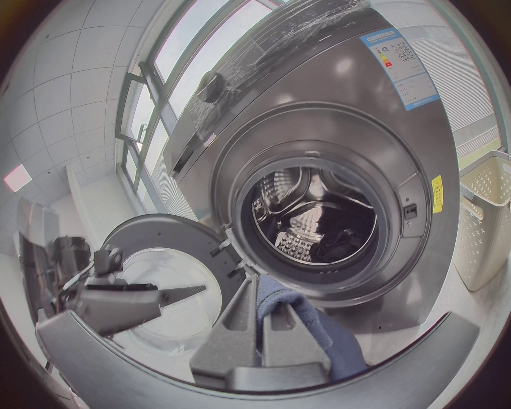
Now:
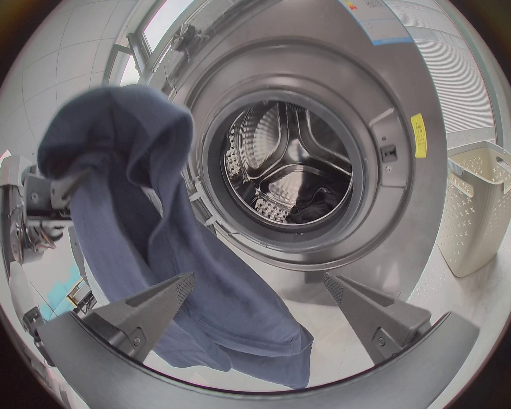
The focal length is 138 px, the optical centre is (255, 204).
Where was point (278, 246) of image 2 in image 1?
[307, 286]
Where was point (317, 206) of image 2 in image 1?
[342, 246]
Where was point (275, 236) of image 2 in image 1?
[303, 276]
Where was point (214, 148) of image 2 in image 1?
[246, 201]
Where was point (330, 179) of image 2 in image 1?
[350, 213]
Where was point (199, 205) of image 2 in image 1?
[230, 250]
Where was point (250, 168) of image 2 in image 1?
[271, 204]
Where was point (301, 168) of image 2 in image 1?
[321, 204]
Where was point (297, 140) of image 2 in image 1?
[317, 177]
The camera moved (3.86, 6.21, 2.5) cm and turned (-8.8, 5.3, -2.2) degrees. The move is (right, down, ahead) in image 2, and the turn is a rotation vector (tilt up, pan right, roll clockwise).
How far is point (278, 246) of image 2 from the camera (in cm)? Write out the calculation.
Match in image 1: (307, 286)
Lens distortion: too large to triangulate
Estimated depth ~ 31.3 cm
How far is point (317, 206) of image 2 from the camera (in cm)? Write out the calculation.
Match in image 1: (342, 246)
Lens distortion: too large to triangulate
Estimated depth ~ 31.4 cm
